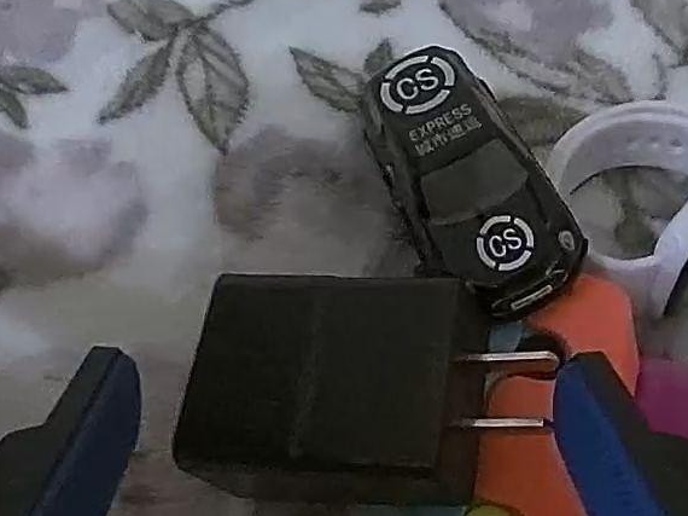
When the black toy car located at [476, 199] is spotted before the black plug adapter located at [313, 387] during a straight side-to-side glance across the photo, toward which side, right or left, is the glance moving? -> Left.
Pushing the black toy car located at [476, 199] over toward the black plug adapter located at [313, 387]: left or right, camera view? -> Left.
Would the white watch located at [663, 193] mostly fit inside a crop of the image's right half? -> Yes.
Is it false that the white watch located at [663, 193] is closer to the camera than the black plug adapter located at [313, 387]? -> Yes.
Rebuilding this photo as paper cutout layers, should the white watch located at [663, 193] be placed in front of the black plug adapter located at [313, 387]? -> No.
